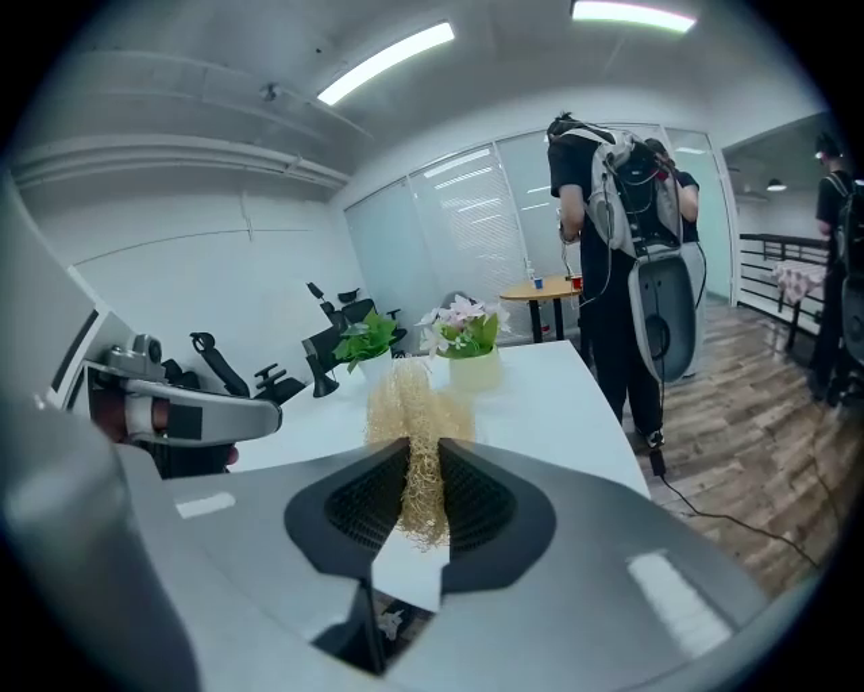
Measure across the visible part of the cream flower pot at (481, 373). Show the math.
Actual span ≈ 12.0 cm
Edges: (449, 380), (501, 366)
Span in the image = √((501 - 449)² + (380 - 366)²) = 54 px
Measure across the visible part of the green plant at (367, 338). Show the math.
Actual span ≈ 18.6 cm
Edges: (339, 359), (393, 320)
Span in the image = √((393 - 339)² + (359 - 320)²) = 67 px
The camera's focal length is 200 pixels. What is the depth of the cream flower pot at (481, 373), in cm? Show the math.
Distance = focal length · actual span / span in the image = 200 · 12.0 / 54 = 44.4 cm
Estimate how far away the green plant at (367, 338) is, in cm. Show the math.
Distance = focal length · actual span / span in the image = 200 · 18.6 / 67 = 55.5 cm
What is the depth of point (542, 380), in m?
0.390
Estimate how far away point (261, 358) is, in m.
1.610
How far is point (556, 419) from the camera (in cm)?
28.2
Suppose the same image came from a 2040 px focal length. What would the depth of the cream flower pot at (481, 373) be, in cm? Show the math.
Distance = focal length · actual span / span in the image = 2040 · 12.0 / 54 = 453.3 cm
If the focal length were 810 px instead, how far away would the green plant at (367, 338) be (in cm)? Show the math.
Distance = focal length · actual span / span in the image = 810 · 18.6 / 67 = 224.9 cm
